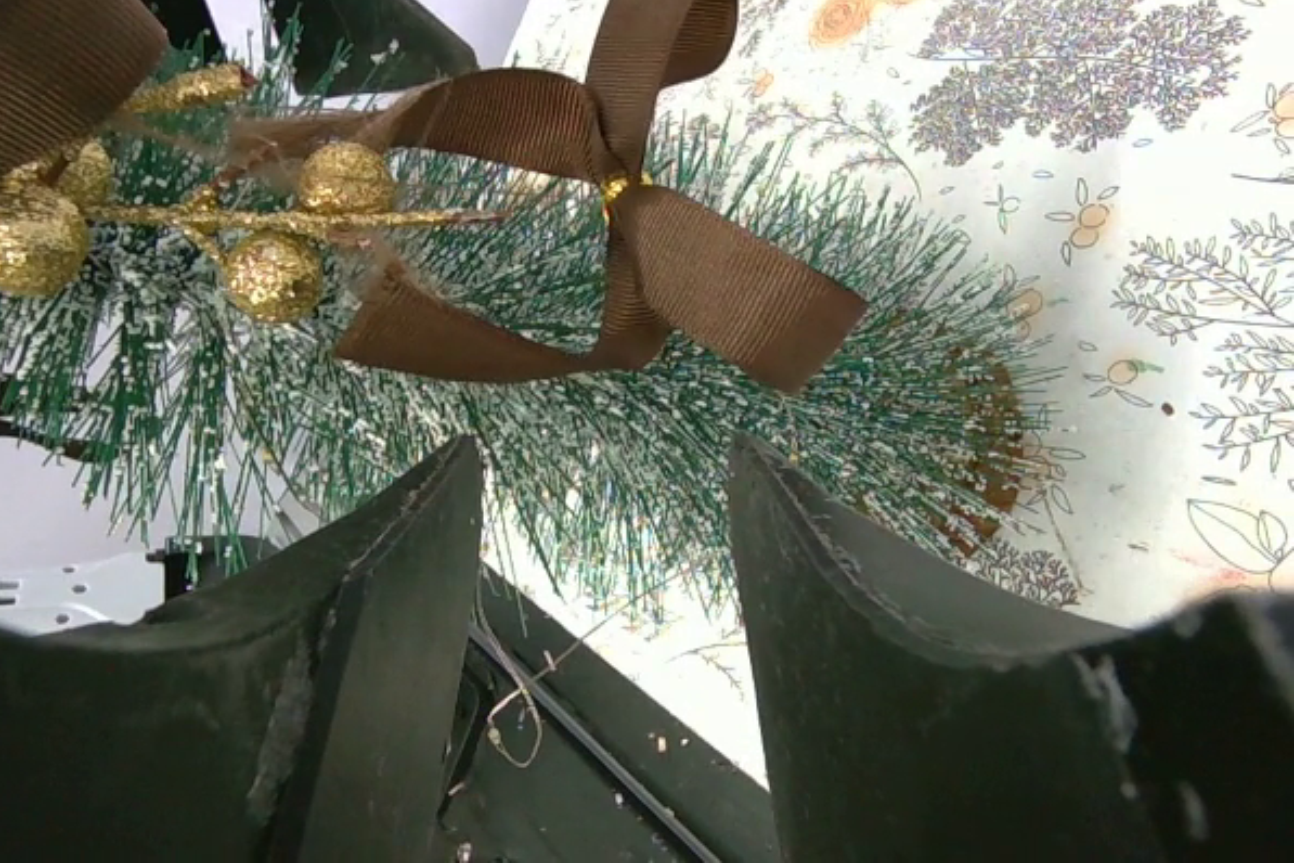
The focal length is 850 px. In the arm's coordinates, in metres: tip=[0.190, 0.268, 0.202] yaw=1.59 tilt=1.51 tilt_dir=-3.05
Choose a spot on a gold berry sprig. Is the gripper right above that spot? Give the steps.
Gold berry sprig: pixel (265, 237)
Spot straight below the gripper: (598, 462)
Gap right in the picture ≈ 0.002 m
Gap up in the picture ≈ 0.013 m
Picture right, in the arm's axes = (cos(yaw), sin(yaw)) = (cos(1.59), sin(1.59)) = (-0.019, 1.000)
Picture up, in the arm's axes = (-sin(yaw), cos(yaw)) = (-1.000, -0.019)
Move = gap right × picture right + gap up × picture up = 0.002 × (-0.019, 1.000) + 0.013 × (-1.000, -0.019) = (-0.013, 0.002) m
Target = tip + move = (0.190, 0.268) + (-0.013, 0.002) = (0.177, 0.270) m
Distance to move = √((-0.013)² + 0.002²) = 0.013 m
Lined up (within 0.02 m)? 0.013 < 0.02, so yes
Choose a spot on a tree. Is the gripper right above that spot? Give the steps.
Tree: pixel (774, 419)
Spot straight below the gripper: (598, 462)
Gap right in the picture ≈ -0.010 m (measured in the arm's xy plane; from this camera angle, the point appears right of the landing spot)
Gap up in the picture ≈ 0.037 m
Picture right, in the arm's axes = (cos(yaw), sin(yaw)) = (cos(1.59), sin(1.59)) = (-0.019, 1.000)
Picture up, in the arm's axes = (-sin(yaw), cos(yaw)) = (-1.000, -0.019)
Move = gap right × picture right + gap up × picture up = -0.010 × (-0.019, 1.000) + 0.037 × (-1.000, -0.019) = (-0.037, -0.011) m
Target = tip + move = (0.190, 0.268) + (-0.037, -0.011) = (0.153, 0.257) m
Distance to move = √((-0.037)² + (-0.011)²) = 0.039 m
Lined up (within 0.02 m)? 0.039 ≥ 0.02, so no
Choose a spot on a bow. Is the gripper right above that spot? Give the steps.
Bow: pixel (633, 237)
Spot straight below the gripper: (598, 462)
Gap right in the picture ≈ 0.023 m
Gap up in the picture ≈ 0.030 m
Picture right, in the arm's axes = (cos(yaw), sin(yaw)) = (cos(1.59), sin(1.59)) = (-0.019, 1.000)
Picture up, in the arm's axes = (-sin(yaw), cos(yaw)) = (-1.000, -0.019)
Move = gap right × picture right + gap up × picture up = 0.023 × (-0.019, 1.000) + 0.030 × (-1.000, -0.019) = (-0.030, 0.022) m
Target = tip + move = (0.190, 0.268) + (-0.030, 0.022) = (0.160, 0.290) m
Distance to move = √((-0.030)² + 0.022²) = 0.037 m
Lined up (within 0.02 m)? 0.037 ≥ 0.02, so no
